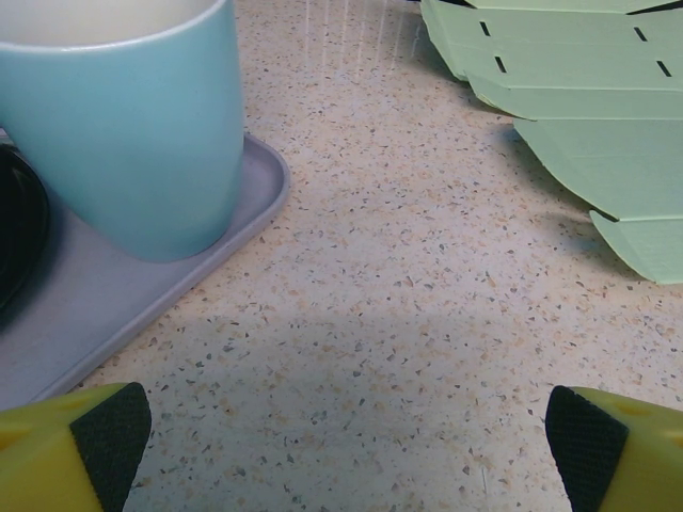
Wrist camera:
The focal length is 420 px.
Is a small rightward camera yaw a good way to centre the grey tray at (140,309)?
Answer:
no
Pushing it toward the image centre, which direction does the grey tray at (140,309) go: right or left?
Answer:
right
